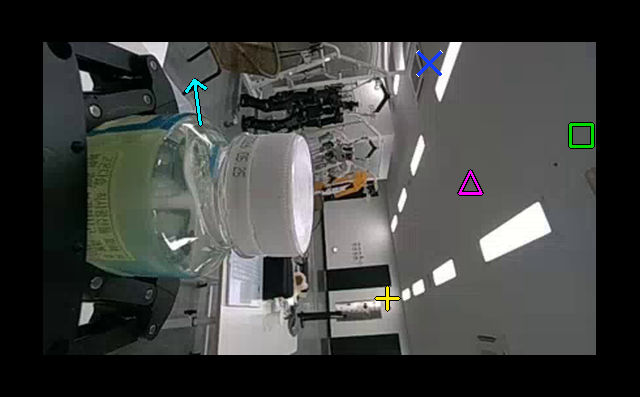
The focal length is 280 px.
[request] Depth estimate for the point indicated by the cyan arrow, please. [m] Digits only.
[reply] 2.33
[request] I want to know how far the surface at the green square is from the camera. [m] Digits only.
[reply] 1.88
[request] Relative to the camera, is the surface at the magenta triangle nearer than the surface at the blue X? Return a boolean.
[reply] True
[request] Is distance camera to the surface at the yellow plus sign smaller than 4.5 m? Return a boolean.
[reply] False
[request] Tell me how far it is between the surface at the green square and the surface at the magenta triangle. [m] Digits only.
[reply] 1.60
